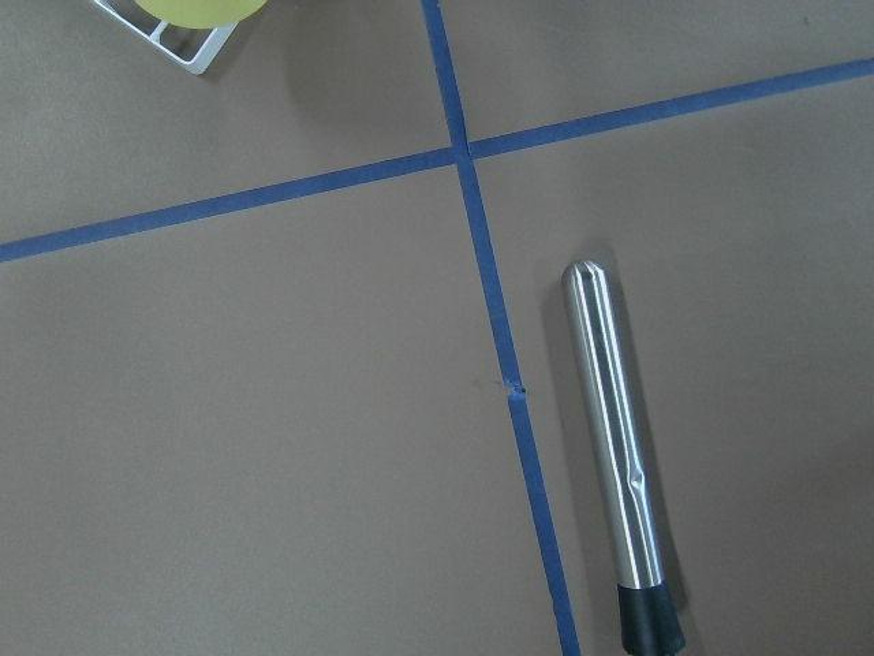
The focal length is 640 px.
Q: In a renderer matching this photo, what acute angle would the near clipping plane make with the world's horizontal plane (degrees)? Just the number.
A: 1
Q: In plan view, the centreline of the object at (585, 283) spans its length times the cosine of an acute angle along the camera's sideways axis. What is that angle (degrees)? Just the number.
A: 80
